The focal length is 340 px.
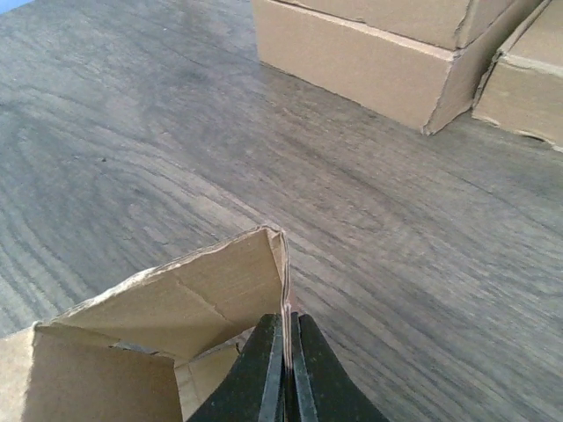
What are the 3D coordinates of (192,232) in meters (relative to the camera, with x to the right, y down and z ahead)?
(-0.057, 0.014, 0.223)

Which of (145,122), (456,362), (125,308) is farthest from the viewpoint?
(145,122)

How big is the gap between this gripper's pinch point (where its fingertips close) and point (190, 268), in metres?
0.034

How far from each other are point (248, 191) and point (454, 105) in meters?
0.165

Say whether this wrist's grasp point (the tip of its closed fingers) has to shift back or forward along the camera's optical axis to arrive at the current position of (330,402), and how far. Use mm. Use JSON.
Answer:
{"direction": "back", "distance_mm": 41}

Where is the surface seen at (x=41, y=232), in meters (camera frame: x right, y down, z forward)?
(-0.163, 0.015, 0.233)

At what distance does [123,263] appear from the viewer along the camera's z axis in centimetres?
21.3

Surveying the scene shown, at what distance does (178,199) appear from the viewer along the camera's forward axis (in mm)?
241

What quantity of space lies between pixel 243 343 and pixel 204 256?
0.094 meters

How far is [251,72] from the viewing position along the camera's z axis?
328 mm

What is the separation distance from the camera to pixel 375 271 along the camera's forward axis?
19.7 cm

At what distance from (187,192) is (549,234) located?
9.09 inches

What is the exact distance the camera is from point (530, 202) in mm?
216

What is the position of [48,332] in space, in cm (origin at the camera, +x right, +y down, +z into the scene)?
(-5.7, 3.0, 8.3)

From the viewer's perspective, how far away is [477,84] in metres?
0.262

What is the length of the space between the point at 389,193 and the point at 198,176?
0.136 meters

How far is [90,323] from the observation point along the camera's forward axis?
9.3 cm

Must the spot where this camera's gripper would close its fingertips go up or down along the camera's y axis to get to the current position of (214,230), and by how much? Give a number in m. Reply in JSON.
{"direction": "up", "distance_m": 0.022}

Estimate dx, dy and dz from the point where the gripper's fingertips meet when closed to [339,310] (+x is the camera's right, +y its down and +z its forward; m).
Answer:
(0.030, 0.020, 0.090)

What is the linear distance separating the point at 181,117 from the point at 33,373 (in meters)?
0.249

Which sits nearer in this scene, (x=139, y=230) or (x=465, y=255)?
(x=465, y=255)

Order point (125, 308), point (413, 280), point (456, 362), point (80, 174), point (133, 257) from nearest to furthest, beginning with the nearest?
point (125, 308) < point (456, 362) < point (413, 280) < point (133, 257) < point (80, 174)

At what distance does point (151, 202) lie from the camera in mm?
241

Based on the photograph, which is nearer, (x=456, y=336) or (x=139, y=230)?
(x=456, y=336)

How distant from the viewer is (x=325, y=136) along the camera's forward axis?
0.266m

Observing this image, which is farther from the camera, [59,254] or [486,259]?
[59,254]

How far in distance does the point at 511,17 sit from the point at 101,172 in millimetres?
328
